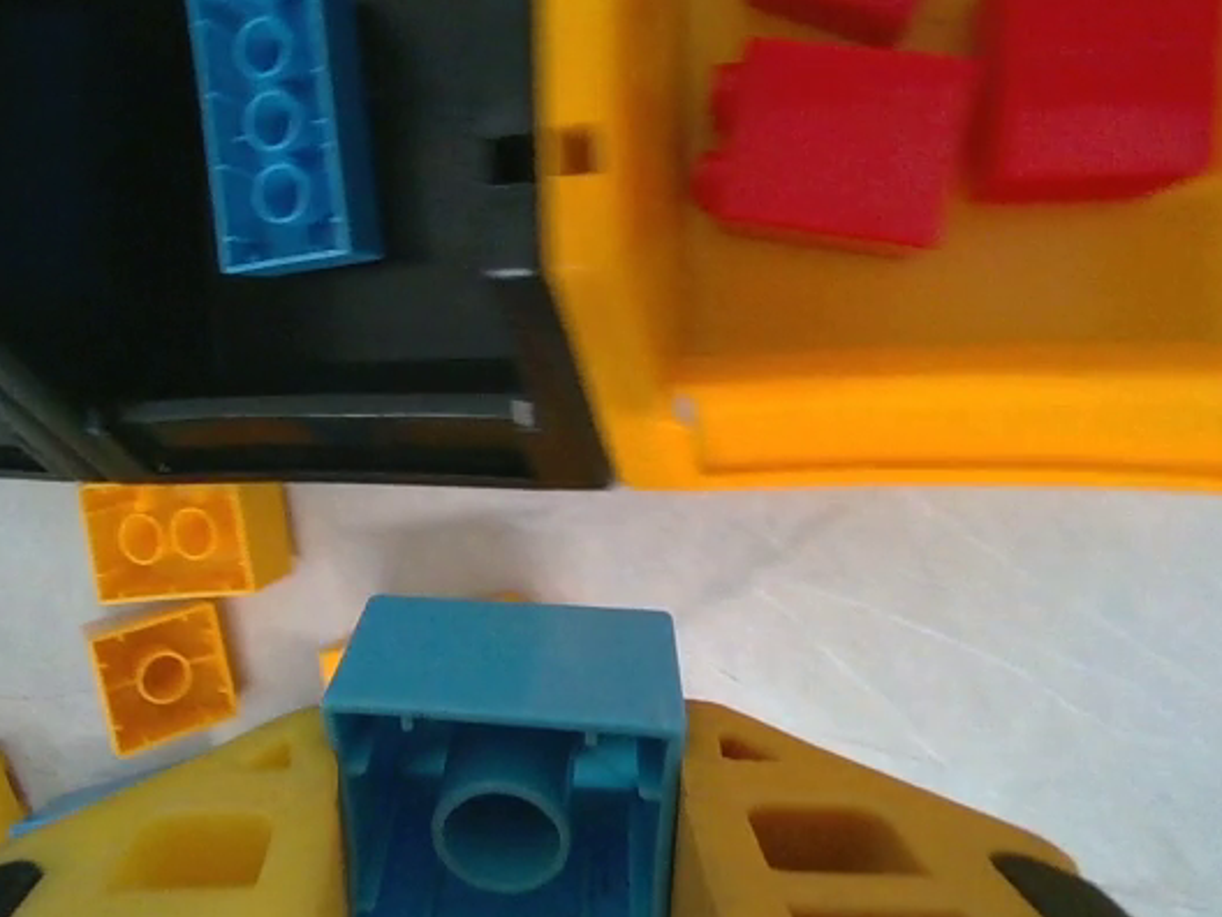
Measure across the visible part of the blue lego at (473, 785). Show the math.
Real span ≈ 2.8 cm
Endpoints: (341, 785), (676, 785)
Span in the image = 676 - 341 = 335 px
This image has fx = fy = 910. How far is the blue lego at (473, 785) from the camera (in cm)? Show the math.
Depth = focal length · real span / span in the image = 910 · 2.8 / 335 = 7.6 cm
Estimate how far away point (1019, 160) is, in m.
0.150
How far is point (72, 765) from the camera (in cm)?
27.2
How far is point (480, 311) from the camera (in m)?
0.215
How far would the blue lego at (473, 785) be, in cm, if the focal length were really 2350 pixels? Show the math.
Depth = focal length · real span / span in the image = 2350 · 2.8 / 335 = 19.6 cm
